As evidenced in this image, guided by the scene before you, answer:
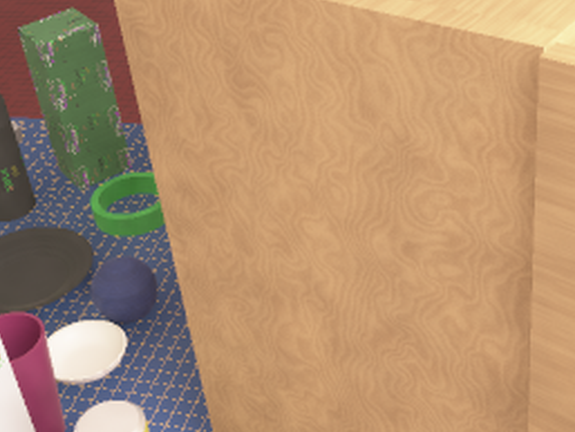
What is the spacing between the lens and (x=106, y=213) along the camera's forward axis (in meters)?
1.19

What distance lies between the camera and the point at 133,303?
3.375 ft

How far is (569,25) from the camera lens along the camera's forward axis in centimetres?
49.2

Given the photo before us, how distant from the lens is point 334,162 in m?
0.60

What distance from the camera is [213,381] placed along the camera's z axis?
2.716 feet
